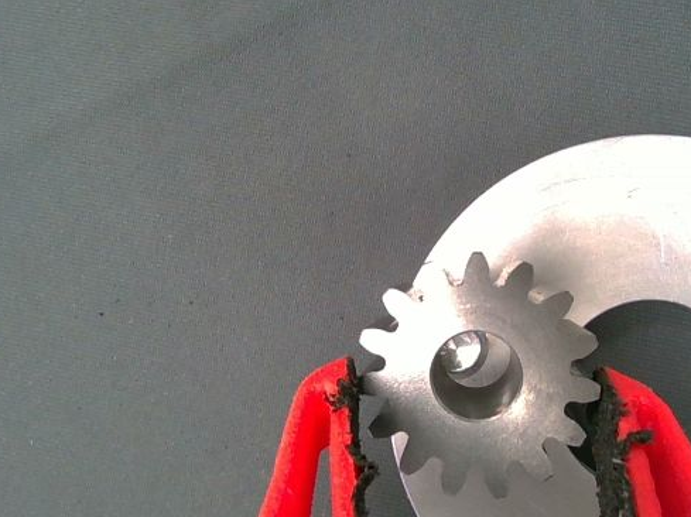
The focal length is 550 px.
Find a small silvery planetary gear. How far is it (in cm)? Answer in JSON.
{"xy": [475, 380], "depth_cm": 10.9}
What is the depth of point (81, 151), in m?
0.15
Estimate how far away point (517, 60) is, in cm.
14.9
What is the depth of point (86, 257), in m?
0.15
